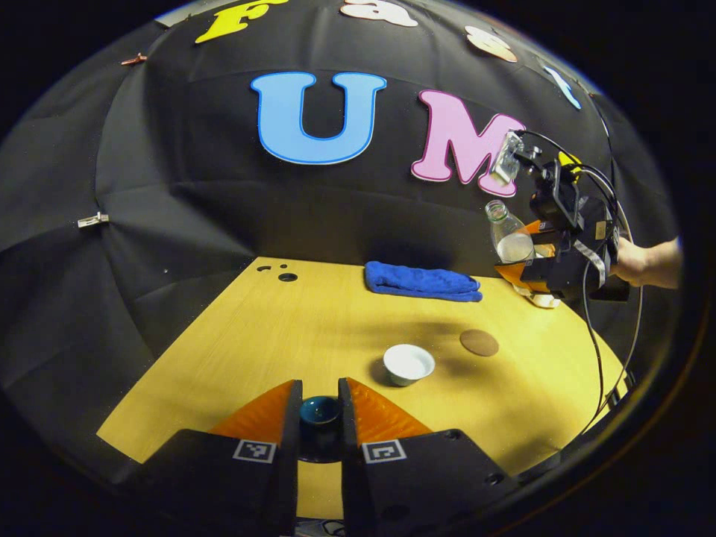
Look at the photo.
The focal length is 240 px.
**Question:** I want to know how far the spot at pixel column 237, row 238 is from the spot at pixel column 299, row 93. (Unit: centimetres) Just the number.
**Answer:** 54.4

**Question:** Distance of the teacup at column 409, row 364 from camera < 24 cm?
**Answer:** no

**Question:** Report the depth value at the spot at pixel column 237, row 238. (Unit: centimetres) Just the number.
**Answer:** 71.3

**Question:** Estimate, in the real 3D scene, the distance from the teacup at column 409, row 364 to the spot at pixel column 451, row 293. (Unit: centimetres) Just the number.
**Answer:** 37.1

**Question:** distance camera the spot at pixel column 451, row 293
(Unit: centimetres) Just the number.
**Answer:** 67.6

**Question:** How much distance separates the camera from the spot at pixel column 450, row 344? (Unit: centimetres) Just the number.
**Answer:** 46.5

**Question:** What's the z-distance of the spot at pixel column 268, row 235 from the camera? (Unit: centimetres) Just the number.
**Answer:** 71.4

